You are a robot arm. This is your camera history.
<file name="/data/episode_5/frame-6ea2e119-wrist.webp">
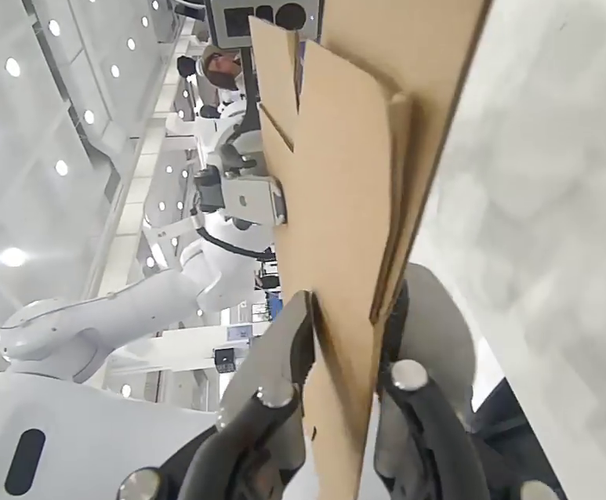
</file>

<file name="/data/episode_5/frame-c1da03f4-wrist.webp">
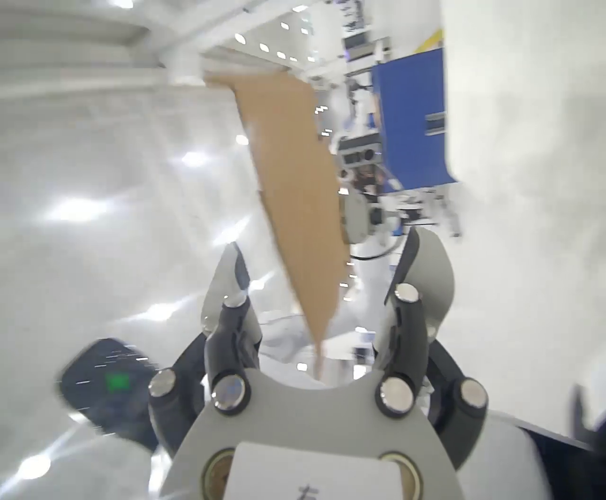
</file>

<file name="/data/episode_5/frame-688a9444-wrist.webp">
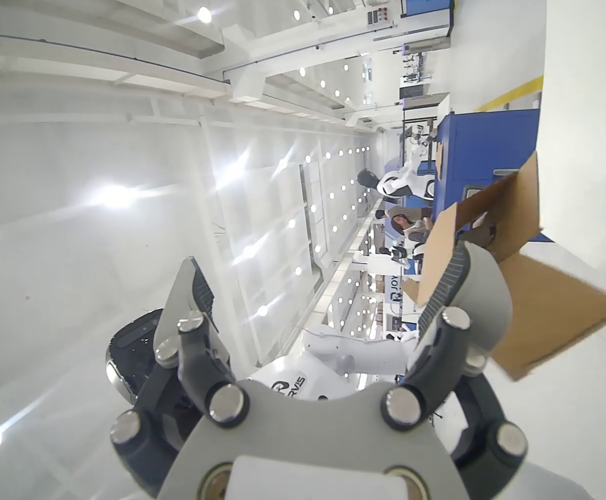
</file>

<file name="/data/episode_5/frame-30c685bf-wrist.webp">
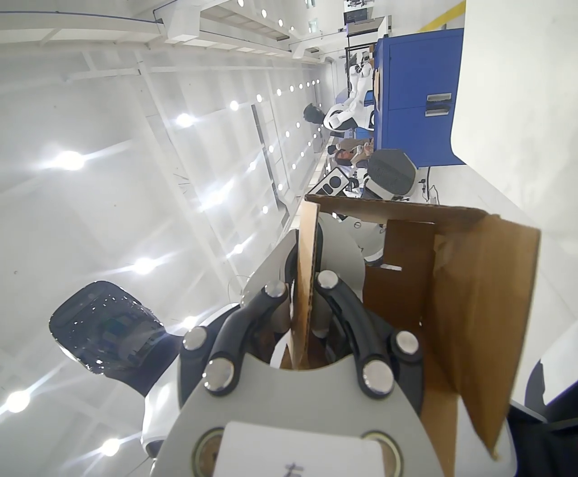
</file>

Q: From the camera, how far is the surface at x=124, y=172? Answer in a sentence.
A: Along the camera's viewing axis, the surface at x=124, y=172 is 3.47 m out.
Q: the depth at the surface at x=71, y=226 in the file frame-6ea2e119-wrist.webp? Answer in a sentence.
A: The estimated depth of the surface at x=71, y=226 in the file frame-6ea2e119-wrist.webp from the camera is 5.28 m.
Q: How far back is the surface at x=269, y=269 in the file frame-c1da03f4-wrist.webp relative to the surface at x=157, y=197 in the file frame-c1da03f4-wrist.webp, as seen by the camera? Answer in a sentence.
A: The camera's distance to the surface at x=269, y=269 in the file frame-c1da03f4-wrist.webp is greater than its distance to the surface at x=157, y=197 in the file frame-c1da03f4-wrist.webp by 1.69 m.
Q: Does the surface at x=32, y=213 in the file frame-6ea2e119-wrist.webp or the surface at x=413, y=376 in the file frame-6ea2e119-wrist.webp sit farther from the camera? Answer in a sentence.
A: When the surface at x=32, y=213 in the file frame-6ea2e119-wrist.webp and the surface at x=413, y=376 in the file frame-6ea2e119-wrist.webp are compared by camera distance, the farther is the surface at x=32, y=213 in the file frame-6ea2e119-wrist.webp.
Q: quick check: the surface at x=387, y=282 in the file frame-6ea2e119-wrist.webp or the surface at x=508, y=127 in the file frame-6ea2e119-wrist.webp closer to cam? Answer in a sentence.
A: Of the surface at x=387, y=282 in the file frame-6ea2e119-wrist.webp and the surface at x=508, y=127 in the file frame-6ea2e119-wrist.webp, the lower depth value goes to the surface at x=387, y=282 in the file frame-6ea2e119-wrist.webp.
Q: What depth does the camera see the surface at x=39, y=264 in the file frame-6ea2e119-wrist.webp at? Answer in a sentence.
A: The image puts the surface at x=39, y=264 in the file frame-6ea2e119-wrist.webp at a depth of 4.71 m.
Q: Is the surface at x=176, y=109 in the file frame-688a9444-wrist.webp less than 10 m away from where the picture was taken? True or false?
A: True
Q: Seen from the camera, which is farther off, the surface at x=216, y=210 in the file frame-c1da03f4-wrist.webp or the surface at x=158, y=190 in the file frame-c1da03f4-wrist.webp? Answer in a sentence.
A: Out of the surface at x=216, y=210 in the file frame-c1da03f4-wrist.webp and the surface at x=158, y=190 in the file frame-c1da03f4-wrist.webp, the one further from the camera is the surface at x=216, y=210 in the file frame-c1da03f4-wrist.webp.
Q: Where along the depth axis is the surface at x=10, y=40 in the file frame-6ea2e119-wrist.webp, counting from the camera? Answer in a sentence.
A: The surface at x=10, y=40 in the file frame-6ea2e119-wrist.webp is at a depth of 4.59 m.
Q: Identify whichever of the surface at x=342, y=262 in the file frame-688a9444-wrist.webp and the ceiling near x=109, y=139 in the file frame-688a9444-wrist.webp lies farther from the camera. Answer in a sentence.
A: Comparing how far the surface at x=342, y=262 in the file frame-688a9444-wrist.webp and the ceiling near x=109, y=139 in the file frame-688a9444-wrist.webp are from the camera, the farther is the surface at x=342, y=262 in the file frame-688a9444-wrist.webp.
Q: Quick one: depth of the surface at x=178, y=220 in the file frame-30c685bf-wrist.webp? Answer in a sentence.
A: By my estimate, the surface at x=178, y=220 in the file frame-30c685bf-wrist.webp is 4.19 m from the camera.
